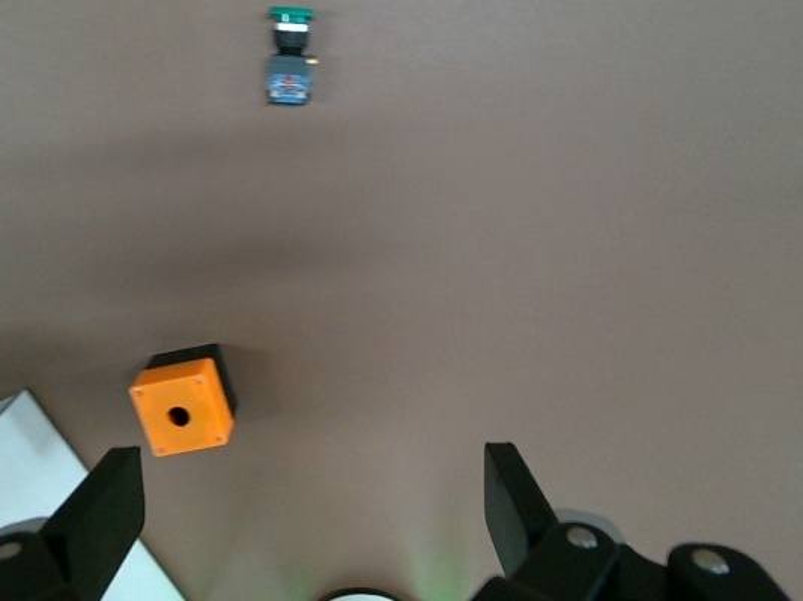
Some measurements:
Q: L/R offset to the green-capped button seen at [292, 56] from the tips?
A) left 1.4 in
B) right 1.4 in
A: A
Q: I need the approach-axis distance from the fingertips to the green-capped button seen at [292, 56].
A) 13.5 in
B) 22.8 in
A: A
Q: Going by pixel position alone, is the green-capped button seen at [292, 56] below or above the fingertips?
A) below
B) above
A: B
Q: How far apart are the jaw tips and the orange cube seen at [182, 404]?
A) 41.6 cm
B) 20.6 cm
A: A
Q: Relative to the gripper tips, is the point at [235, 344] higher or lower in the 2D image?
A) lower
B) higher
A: B
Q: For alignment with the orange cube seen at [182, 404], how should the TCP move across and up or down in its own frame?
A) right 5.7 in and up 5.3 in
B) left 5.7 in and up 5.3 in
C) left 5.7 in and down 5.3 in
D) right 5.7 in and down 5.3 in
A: C
